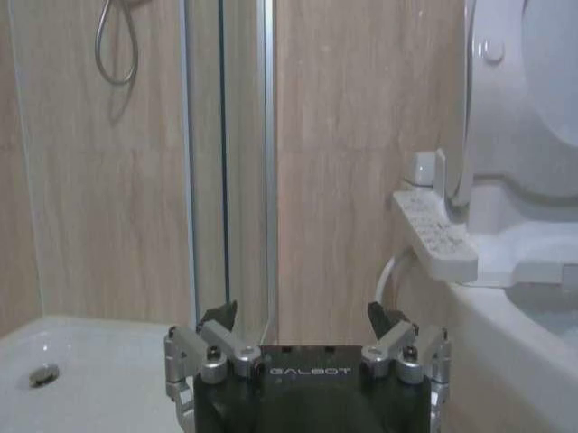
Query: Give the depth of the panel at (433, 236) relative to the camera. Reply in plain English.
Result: It's roughly 0.470 m from the lens.
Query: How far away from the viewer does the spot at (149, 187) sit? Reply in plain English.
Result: I'd estimate 0.970 m.
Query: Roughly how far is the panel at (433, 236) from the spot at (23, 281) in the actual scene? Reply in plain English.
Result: It comes to 1.332 m.
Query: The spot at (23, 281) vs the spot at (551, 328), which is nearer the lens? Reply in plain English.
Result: the spot at (551, 328)
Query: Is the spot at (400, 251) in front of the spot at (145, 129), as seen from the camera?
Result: Yep
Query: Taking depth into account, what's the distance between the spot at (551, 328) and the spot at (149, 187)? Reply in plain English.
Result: Looks like 1.054 m.
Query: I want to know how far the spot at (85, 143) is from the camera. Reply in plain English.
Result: About 0.979 m.
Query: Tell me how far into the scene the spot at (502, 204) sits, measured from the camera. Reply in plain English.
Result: Depth: 0.545 m.
